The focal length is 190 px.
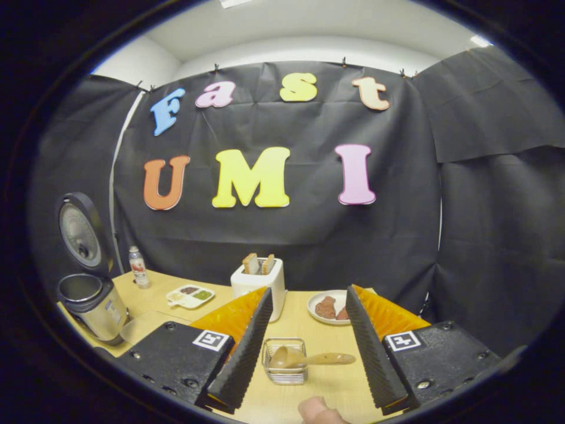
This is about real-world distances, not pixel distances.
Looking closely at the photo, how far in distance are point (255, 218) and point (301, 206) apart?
8.07 inches

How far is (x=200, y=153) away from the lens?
84.8cm

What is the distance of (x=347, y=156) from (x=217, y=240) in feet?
2.369

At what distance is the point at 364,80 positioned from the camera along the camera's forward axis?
791 mm

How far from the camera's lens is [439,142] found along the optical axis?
651 millimetres

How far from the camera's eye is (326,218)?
0.772 metres

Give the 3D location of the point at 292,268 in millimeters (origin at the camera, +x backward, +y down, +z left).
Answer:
(-788, 278, -40)

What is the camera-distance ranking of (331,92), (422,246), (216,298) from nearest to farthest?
(216,298)
(422,246)
(331,92)

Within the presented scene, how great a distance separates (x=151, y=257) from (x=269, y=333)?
810mm

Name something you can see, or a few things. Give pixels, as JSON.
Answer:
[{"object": "wooden spoon", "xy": [312, 358]}, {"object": "chopstick holder", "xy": [285, 361]}]

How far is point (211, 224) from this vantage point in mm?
821

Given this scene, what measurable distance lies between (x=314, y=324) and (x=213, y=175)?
79.3cm

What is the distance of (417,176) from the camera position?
710 millimetres

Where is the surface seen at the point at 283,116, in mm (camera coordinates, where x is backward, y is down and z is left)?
(-831, -540, 8)

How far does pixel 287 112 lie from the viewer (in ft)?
2.714

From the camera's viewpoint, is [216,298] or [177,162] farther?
[177,162]

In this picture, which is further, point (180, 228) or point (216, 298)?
point (180, 228)

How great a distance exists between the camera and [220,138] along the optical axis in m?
0.844
